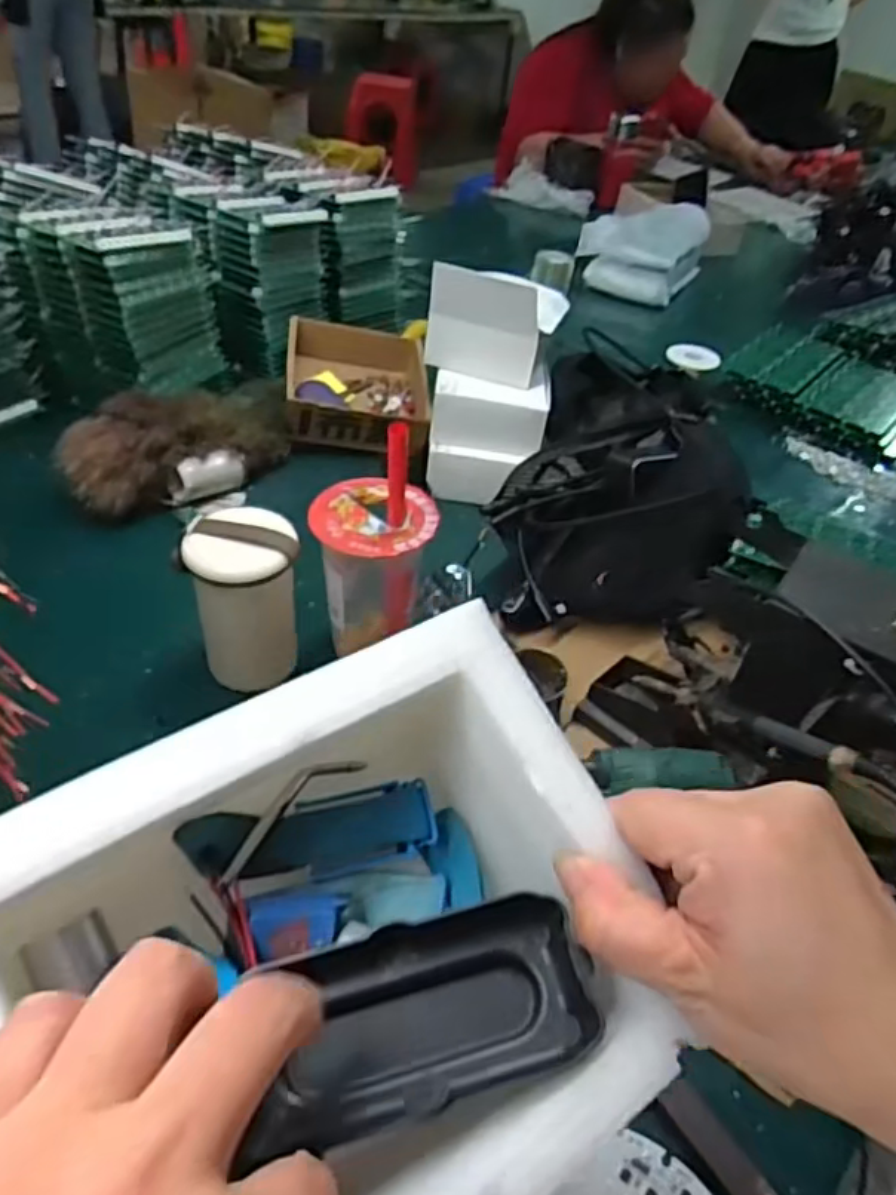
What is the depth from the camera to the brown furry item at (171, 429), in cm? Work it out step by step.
Opposite edges: (57, 473), (285, 402)
True size across the line of sight: about 23.8 cm
Apparent size = sqrt((285 - 57)^2 + (473 - 402)^2) = 239 px
Focal length: about 830 px
Distance from the camera = focal length * true size / apparent size = 830 * 23.8 / 239 = 82.7 cm
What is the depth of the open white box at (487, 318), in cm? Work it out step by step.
Opposite edges: (431, 277), (567, 311)
True size across the line of sight: about 14.1 cm
Apparent size = sqrt((567 - 431)^2 + (311 - 277)^2) = 140 px
Distance from the camera = focal length * true size / apparent size = 830 * 14.1 / 140 = 83.6 cm
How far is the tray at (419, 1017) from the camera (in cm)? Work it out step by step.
Opposite edges: (238, 1145), (601, 1017)
True size across the line of sight: about 12.0 cm
Apparent size = sqrt((601 - 238)^2 + (1145 - 1017)^2) = 385 px
Distance from the camera = focal length * true size / apparent size = 830 * 12.0 / 385 = 25.9 cm
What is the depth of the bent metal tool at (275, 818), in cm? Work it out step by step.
Opposite edges: (216, 886), (357, 761)
True size across the line of sight: about 6.9 cm
Apparent size = sqrt((357 - 216)^2 + (886 - 761)^2) = 188 px
Distance from the camera = focal length * true size / apparent size = 830 * 6.9 / 188 = 30.5 cm
